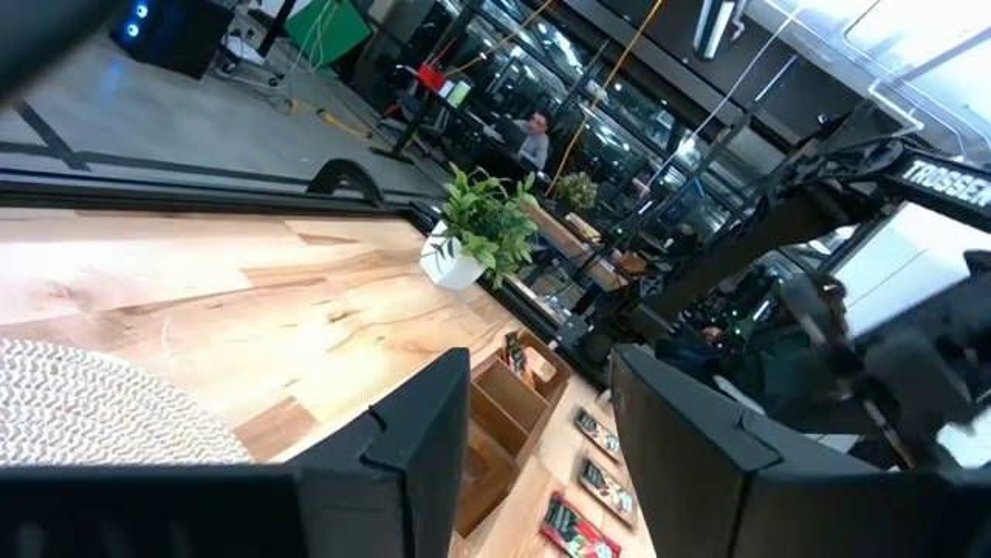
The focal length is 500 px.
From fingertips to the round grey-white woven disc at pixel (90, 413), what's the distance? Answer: About 238 mm from the round grey-white woven disc at pixel (90, 413).
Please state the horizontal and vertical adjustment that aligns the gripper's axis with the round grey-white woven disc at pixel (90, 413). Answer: The sideways and vertical offset from the gripper's axis to the round grey-white woven disc at pixel (90, 413) is 200 mm to the left and 80 mm down.
